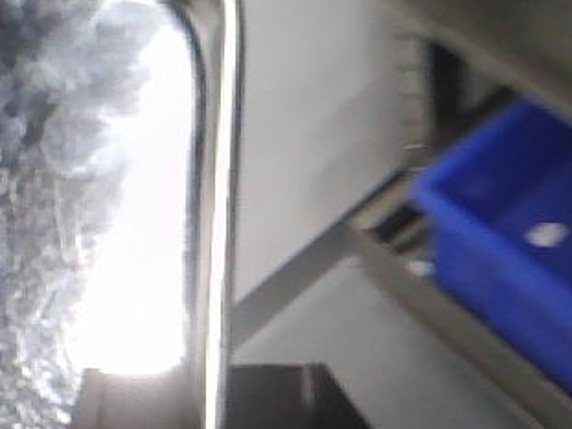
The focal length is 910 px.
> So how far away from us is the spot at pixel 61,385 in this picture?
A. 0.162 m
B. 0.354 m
A
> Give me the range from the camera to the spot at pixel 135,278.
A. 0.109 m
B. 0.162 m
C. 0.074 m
B
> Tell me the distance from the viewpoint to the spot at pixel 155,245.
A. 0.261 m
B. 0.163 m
B
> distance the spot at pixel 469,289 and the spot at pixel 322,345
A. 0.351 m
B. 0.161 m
A
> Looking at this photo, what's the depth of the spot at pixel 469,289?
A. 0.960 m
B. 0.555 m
A
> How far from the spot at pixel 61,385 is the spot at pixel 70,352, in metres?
0.006 m.
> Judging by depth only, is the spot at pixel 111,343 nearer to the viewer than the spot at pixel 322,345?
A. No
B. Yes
B
